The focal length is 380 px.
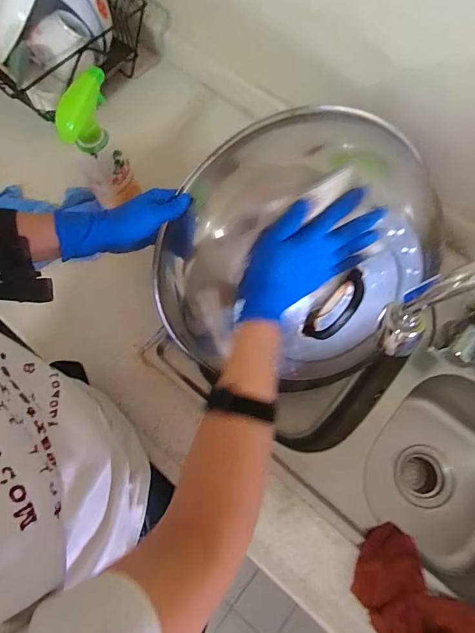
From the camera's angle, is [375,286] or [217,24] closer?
[375,286]

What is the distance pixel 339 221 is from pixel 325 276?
64 millimetres

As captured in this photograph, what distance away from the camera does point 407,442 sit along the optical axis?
747 mm

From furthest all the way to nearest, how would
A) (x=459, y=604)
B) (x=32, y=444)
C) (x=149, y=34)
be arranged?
(x=149, y=34)
(x=459, y=604)
(x=32, y=444)

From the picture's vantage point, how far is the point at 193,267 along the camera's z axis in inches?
20.13

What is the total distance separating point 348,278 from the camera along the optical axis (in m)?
0.472

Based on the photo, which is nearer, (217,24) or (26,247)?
(26,247)

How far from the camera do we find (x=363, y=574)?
1.615 ft

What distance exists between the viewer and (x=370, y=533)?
526mm

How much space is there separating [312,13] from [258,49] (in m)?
0.133

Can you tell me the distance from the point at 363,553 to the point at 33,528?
453mm

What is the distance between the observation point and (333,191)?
1.301 feet

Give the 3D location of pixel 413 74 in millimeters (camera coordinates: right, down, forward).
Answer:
(228, -315, 493)

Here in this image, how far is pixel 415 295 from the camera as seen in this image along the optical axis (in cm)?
35.6

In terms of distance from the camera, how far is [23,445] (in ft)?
0.821

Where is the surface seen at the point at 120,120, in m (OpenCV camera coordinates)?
(-0.237, -0.396, 0.767)

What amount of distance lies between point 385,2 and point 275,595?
1.431 m

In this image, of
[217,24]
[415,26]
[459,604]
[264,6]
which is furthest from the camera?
[217,24]

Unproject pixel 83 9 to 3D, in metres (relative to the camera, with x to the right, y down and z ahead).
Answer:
(-0.246, -0.490, 0.606)

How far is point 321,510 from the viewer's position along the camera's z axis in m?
0.526

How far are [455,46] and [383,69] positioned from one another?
9.1cm

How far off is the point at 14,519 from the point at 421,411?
72.1 cm

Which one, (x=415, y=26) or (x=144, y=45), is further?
(x=144, y=45)
